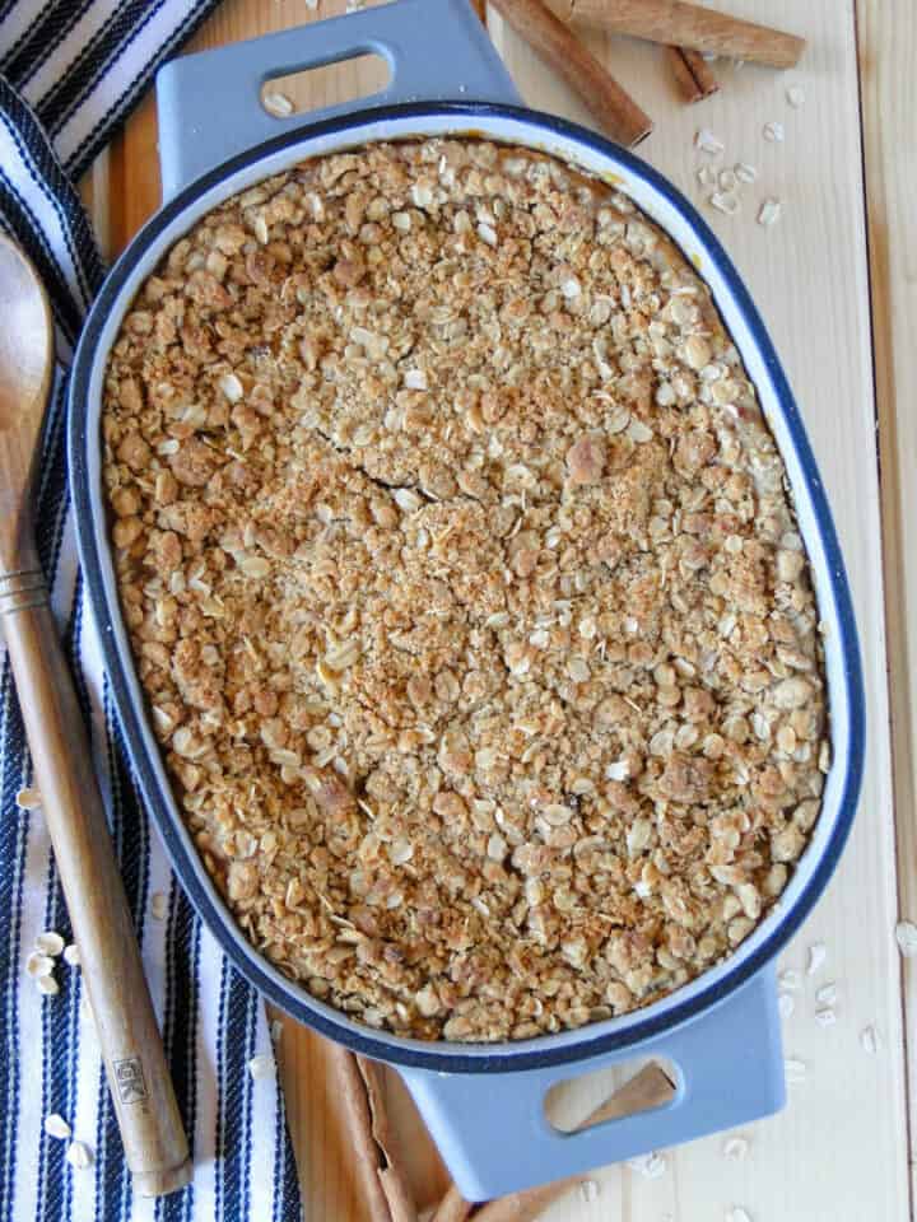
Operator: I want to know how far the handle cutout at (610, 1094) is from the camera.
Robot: About 72.9 cm.
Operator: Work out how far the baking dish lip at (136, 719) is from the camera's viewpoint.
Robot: About 64.4 cm.
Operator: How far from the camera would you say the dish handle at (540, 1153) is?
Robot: About 66.9 cm.
